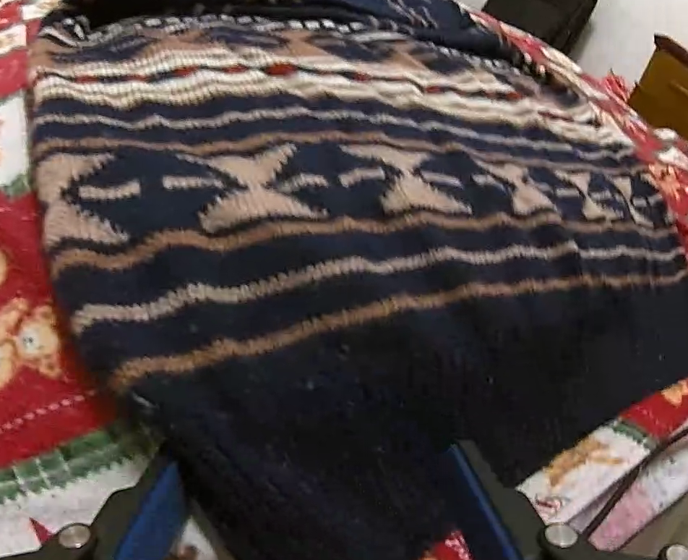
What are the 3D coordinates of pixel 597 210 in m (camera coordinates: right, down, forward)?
(0.161, -0.048, 0.246)

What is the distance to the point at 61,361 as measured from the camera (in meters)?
0.10

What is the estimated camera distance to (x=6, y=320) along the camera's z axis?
0.339ft

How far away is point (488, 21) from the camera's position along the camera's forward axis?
642 millimetres

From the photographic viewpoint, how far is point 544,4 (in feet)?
5.55

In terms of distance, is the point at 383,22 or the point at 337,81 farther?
the point at 383,22

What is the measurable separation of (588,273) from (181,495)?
0.21 m

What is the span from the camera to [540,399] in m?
0.16

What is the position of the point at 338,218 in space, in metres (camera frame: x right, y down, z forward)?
(-0.002, -0.022, 0.158)

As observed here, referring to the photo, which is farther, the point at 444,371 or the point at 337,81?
the point at 337,81

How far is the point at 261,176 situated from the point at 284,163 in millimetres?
14

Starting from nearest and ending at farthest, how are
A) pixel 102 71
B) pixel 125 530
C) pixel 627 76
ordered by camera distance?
1. pixel 125 530
2. pixel 102 71
3. pixel 627 76

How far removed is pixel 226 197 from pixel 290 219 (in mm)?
23

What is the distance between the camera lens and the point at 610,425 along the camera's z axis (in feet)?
0.56

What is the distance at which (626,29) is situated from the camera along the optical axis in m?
1.49

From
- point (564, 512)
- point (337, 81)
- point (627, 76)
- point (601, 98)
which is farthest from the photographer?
point (627, 76)

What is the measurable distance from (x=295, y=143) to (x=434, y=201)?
0.06 m

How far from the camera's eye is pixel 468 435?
0.451 ft

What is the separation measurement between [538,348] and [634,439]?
74mm

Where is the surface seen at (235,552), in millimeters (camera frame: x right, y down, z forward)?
(-27, 69, 95)

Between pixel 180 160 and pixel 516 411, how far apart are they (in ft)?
0.49

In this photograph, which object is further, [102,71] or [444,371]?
[102,71]

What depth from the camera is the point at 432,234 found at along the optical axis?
6.79 inches
